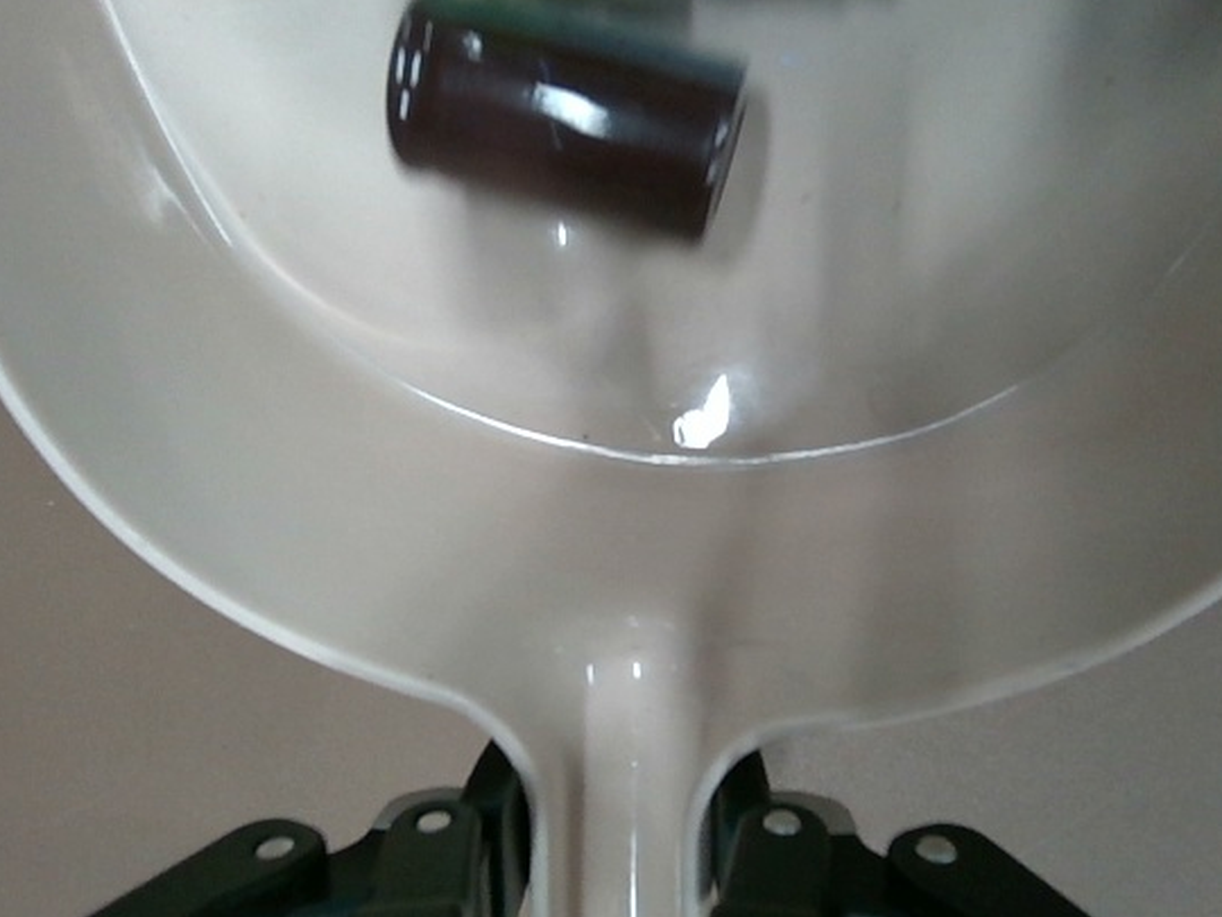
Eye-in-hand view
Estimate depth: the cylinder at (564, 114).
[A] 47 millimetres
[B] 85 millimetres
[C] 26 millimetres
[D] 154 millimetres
D
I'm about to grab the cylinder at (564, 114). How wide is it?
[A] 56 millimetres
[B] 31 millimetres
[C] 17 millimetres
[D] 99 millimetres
B
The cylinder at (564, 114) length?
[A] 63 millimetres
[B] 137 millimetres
A
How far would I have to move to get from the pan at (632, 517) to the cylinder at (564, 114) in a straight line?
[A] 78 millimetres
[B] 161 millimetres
A
